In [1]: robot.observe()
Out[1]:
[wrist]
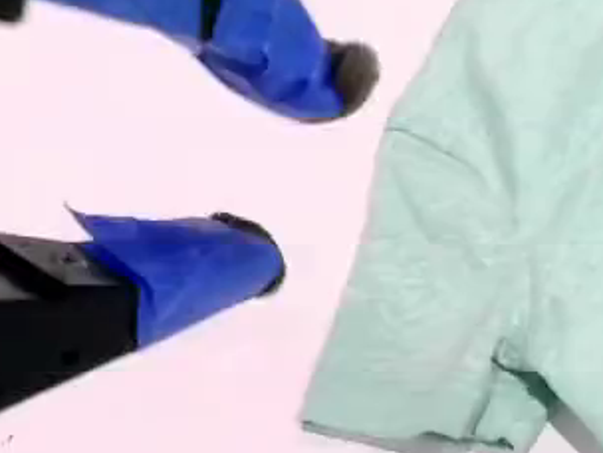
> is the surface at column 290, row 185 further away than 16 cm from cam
yes
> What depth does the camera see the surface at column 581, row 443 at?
18 cm
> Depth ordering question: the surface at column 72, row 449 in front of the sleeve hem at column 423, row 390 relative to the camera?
no
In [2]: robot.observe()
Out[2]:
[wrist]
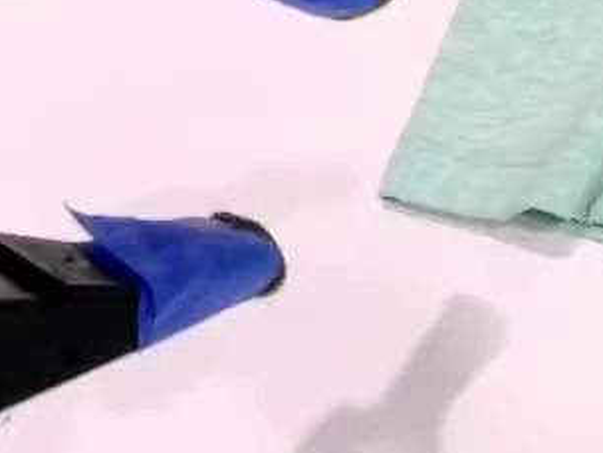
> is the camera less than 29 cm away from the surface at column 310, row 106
yes
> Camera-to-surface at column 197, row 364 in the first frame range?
26 cm
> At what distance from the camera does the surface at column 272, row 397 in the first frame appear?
24 cm
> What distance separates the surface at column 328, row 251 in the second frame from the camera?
21 cm
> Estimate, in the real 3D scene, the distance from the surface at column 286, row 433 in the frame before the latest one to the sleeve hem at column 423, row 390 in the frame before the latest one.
4 cm
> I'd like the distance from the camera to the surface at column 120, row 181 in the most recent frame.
27 cm
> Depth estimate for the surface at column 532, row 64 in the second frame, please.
18 cm
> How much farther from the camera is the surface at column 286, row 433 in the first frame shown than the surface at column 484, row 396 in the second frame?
6 cm
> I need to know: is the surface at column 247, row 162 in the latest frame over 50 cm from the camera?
no
